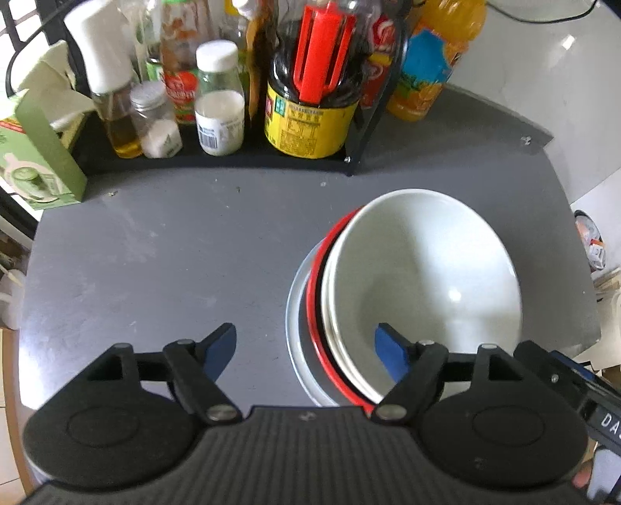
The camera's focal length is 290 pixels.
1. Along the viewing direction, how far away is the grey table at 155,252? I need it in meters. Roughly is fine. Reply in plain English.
Roughly 0.27 m.
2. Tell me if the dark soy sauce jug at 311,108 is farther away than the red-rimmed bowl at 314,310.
yes
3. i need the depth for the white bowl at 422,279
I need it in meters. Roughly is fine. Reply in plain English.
Estimated at 0.23 m.
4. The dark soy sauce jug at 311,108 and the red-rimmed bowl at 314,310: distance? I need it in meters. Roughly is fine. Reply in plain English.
My estimate is 0.19 m.
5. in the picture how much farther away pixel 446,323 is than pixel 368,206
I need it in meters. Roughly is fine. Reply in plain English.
It's 0.04 m farther away.
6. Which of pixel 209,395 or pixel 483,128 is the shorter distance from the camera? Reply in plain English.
Pixel 209,395.
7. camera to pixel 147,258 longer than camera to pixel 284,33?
yes
